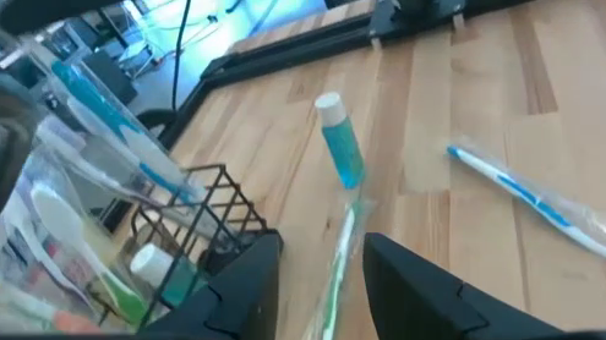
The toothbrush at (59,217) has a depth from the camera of 7.1 inches.
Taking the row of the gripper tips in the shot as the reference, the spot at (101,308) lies below it.
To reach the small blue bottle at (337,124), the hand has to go right.
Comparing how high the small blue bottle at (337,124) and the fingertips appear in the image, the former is higher.
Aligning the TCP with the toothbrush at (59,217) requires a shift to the left.
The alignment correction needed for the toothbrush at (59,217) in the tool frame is 4.5 inches to the left and 1.0 inches down.
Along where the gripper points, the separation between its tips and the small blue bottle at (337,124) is 9.0 inches.
